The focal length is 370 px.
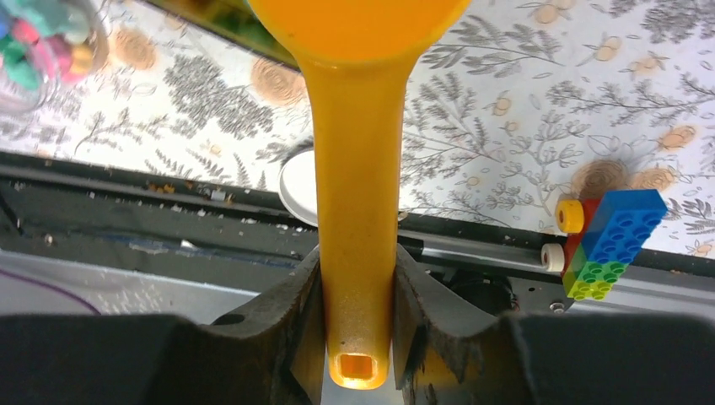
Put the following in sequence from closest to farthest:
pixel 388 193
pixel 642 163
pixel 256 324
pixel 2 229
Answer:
1. pixel 256 324
2. pixel 388 193
3. pixel 642 163
4. pixel 2 229

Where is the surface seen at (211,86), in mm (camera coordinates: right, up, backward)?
(-113, 91, -275)

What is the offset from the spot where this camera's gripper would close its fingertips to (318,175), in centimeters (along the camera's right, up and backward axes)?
(-1.0, 2.6, 5.4)

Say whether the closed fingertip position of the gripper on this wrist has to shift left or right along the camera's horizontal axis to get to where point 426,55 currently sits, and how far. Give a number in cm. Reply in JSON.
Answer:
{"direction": "right", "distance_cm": 4.4}

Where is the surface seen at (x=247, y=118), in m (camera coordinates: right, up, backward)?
(-0.090, 0.070, -0.290)

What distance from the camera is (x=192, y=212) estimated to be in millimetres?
367

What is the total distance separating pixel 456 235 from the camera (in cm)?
37.3

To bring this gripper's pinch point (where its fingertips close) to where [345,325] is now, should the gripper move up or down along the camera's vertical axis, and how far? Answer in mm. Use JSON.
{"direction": "down", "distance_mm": 18}

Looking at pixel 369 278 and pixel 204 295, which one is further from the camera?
pixel 204 295

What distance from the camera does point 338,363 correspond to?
0.121 m

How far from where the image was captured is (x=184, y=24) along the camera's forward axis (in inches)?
9.70

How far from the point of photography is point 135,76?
275mm

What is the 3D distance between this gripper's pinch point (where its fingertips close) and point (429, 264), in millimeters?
228

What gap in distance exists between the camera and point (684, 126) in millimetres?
254

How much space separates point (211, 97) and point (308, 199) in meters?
0.116

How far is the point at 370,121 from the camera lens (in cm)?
8.6

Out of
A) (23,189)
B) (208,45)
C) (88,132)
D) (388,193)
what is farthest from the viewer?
(23,189)

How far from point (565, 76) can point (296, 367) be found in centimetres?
25.5

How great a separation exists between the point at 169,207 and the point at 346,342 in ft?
1.038

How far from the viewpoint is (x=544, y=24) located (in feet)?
0.731

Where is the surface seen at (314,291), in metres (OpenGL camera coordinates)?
(-0.013, -0.023, -0.100)

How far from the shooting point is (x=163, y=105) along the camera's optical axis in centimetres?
28.9

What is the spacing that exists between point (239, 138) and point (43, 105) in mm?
167

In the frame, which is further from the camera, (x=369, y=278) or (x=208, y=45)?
(x=208, y=45)

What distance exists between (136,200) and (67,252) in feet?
0.489

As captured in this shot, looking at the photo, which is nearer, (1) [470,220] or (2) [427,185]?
(2) [427,185]

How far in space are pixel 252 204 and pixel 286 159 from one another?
0.273 feet
